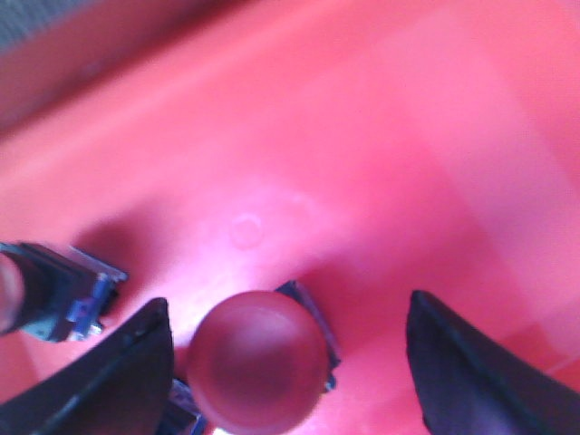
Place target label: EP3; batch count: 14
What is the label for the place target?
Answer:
The place target label is EP3.
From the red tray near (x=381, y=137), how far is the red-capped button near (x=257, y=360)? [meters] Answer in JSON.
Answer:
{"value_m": 0.12}
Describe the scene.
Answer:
The camera looks down into a red plastic container holding a few small parts with round reddish tops and dark bodies. Two dark gripper fingers reach in from the bottom edge, with one of the parts between them. A strip of dark grey surface is visible beyond the container's edge at the top left.
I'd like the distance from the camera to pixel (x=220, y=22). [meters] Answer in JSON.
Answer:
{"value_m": 0.22}
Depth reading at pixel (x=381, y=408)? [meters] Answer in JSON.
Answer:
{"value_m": 0.18}
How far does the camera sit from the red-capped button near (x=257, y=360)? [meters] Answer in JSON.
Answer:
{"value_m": 0.12}
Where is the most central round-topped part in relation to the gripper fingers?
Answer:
It is between the two dark gripper fingers.
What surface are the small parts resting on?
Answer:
A red plastic tray or bin
